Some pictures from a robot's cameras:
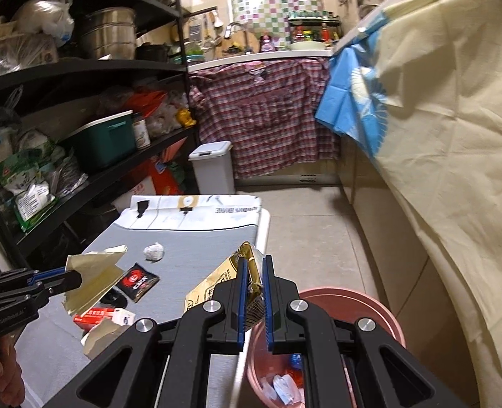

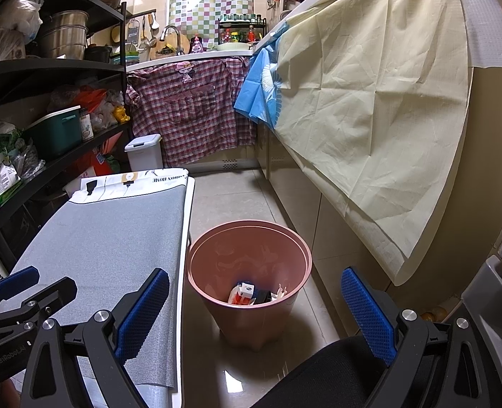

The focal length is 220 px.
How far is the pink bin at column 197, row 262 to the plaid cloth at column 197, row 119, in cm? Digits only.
108.5
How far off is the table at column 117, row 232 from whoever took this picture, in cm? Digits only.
43.4
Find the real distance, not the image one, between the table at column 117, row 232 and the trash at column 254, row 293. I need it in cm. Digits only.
37.0
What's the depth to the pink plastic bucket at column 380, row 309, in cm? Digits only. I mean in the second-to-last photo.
30.0
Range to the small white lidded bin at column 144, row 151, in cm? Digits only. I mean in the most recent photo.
111.0
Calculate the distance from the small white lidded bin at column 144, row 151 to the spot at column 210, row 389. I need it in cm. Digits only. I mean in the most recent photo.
115.6
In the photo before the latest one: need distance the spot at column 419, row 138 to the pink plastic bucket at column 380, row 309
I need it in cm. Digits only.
29.7
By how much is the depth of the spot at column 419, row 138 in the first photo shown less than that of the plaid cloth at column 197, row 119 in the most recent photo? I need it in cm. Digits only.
101.8
